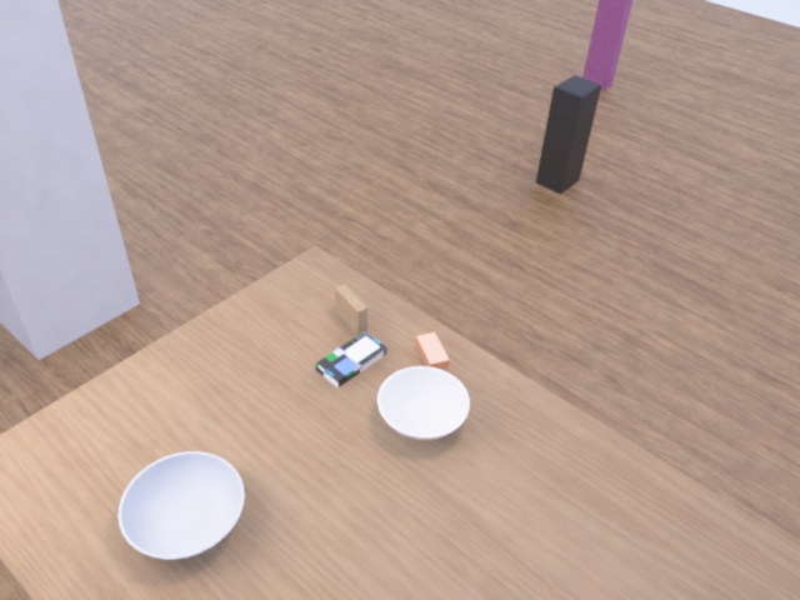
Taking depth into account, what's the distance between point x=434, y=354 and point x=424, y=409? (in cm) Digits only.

9.0

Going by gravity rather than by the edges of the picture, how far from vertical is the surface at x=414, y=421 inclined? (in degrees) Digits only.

90

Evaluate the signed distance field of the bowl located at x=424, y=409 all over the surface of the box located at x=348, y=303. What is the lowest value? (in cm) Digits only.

11.6

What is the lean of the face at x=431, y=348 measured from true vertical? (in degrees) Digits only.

89

